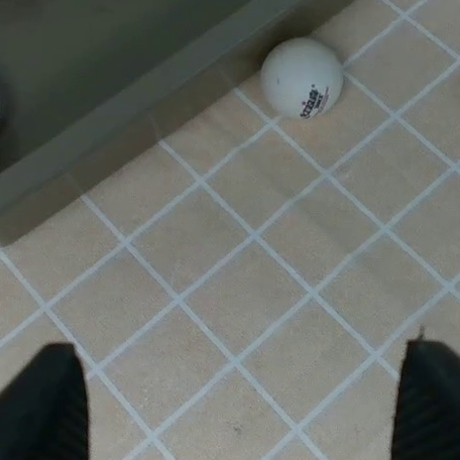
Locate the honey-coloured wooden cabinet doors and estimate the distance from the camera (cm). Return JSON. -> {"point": null, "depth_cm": null}
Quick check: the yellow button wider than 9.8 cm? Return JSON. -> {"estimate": null}
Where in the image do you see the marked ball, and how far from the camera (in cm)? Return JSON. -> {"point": [302, 77], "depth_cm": 42.0}
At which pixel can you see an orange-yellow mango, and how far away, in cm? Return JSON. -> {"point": null, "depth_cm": null}
